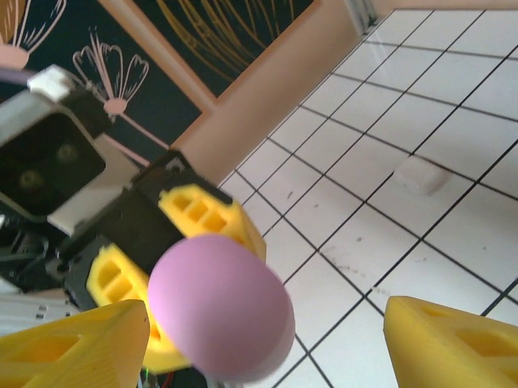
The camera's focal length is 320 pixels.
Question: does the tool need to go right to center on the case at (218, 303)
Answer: No

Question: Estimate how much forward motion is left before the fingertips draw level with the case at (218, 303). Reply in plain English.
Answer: 1.0 centimetres forward.

